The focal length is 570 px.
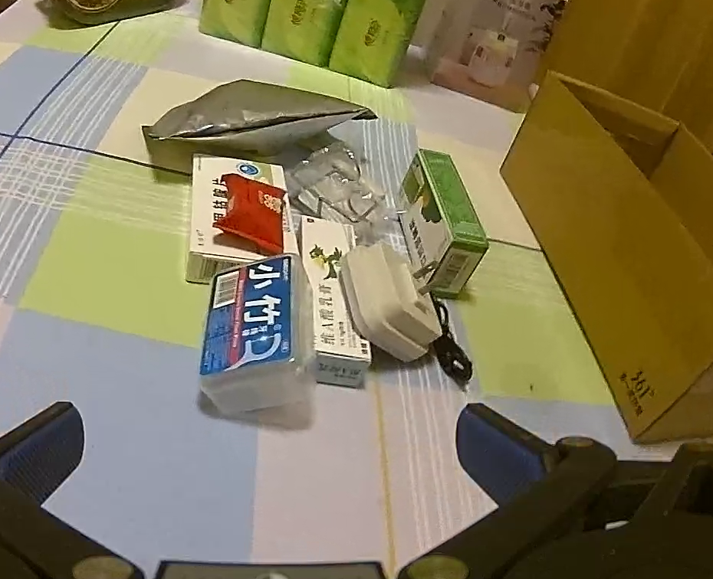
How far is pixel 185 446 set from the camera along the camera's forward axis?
270 mm

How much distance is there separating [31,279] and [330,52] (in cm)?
46.4

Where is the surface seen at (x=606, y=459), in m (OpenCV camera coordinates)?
(0.044, 0.030, 0.091)

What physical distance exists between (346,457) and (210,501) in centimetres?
7.8

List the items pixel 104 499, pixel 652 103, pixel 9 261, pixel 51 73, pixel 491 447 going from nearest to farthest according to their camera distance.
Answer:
pixel 491 447, pixel 104 499, pixel 9 261, pixel 51 73, pixel 652 103

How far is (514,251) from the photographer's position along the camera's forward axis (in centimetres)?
50.4

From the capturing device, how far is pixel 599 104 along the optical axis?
0.549 metres

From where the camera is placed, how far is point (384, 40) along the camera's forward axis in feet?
2.041

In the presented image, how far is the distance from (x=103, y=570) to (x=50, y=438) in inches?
2.34

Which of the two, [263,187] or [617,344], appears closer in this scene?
[263,187]

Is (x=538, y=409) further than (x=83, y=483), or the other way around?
(x=538, y=409)

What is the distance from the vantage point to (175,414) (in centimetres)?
28.1

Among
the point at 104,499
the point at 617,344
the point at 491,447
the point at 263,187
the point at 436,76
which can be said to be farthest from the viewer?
the point at 436,76

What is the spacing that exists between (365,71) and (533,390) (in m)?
0.437

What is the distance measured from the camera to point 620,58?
2.821 ft

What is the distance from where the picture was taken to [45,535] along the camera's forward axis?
62mm

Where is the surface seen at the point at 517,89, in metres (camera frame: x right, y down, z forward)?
(0.225, -0.267, 0.728)

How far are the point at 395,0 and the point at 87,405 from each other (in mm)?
535

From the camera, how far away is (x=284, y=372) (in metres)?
0.270

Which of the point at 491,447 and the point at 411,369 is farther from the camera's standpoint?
the point at 411,369

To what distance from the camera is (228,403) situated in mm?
282

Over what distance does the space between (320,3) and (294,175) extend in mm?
288

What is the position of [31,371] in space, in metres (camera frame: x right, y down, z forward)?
(-0.168, 0.045, 0.264)
